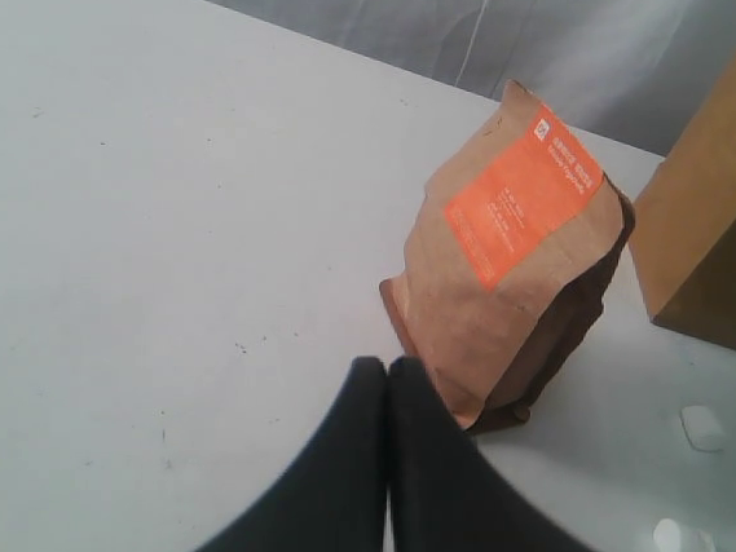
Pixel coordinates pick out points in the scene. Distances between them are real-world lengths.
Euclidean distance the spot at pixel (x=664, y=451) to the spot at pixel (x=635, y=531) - 73 mm
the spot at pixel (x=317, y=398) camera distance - 376 mm
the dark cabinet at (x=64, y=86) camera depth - Can't see any dark cabinet
